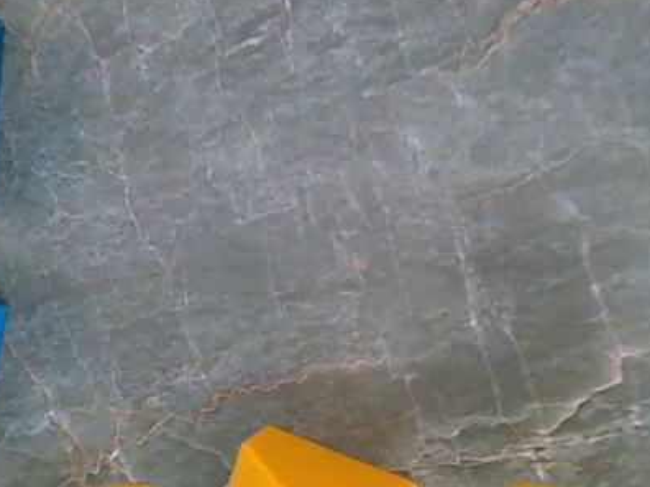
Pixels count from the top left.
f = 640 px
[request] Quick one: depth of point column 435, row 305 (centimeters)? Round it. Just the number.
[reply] 12
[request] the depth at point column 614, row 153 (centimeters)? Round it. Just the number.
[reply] 11
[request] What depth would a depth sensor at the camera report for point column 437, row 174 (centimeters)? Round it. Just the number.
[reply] 12
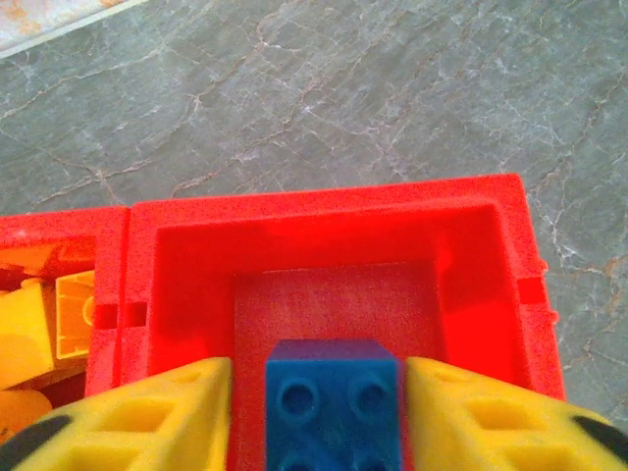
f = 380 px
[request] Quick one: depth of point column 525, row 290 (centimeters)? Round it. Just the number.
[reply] 10
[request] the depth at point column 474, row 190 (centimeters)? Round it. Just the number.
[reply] 11
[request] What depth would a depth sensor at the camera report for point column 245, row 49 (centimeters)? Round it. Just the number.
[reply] 23
